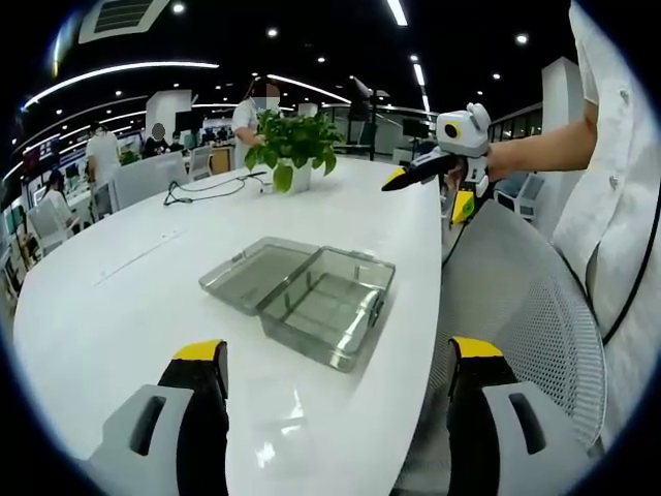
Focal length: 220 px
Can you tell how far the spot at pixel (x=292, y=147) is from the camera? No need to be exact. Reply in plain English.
Maybe 642 mm.
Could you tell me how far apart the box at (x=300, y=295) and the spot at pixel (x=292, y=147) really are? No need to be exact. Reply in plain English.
~530 mm
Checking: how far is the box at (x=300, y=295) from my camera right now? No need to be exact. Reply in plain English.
Estimated at 291 mm.
